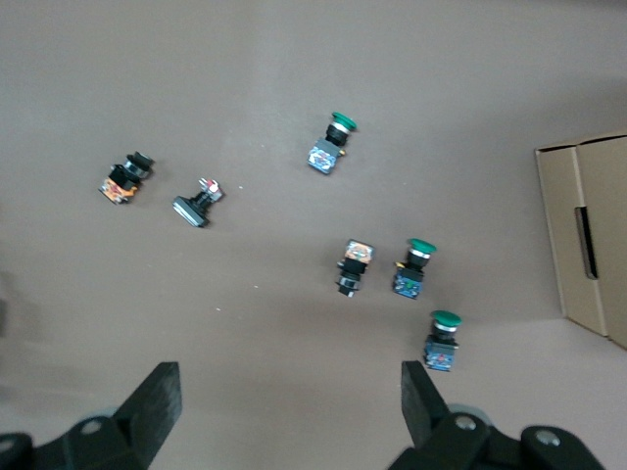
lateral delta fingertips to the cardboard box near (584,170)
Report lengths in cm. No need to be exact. right by 31
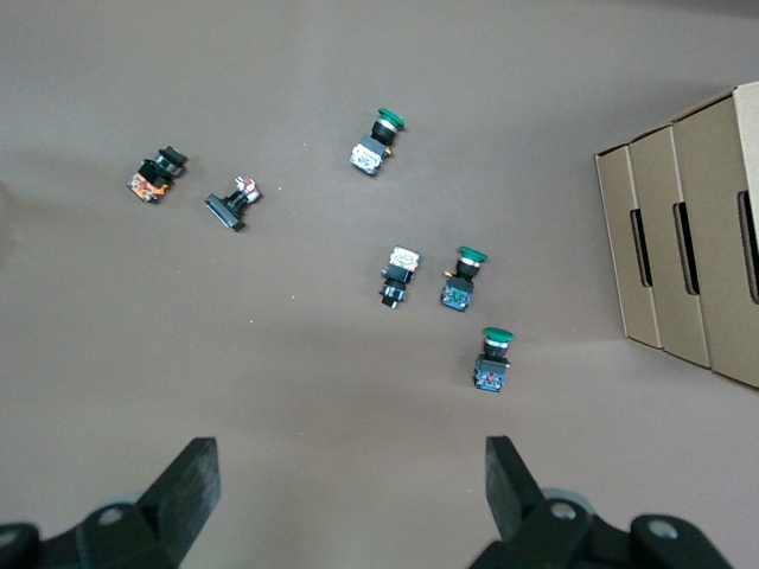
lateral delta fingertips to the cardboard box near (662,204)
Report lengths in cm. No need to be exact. right by 29
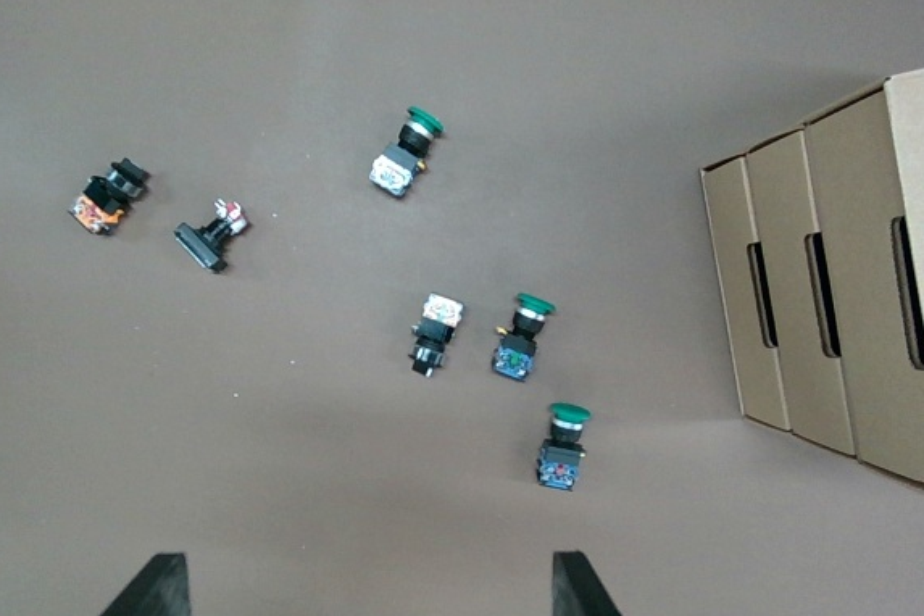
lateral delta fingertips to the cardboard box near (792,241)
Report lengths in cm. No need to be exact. right by 29
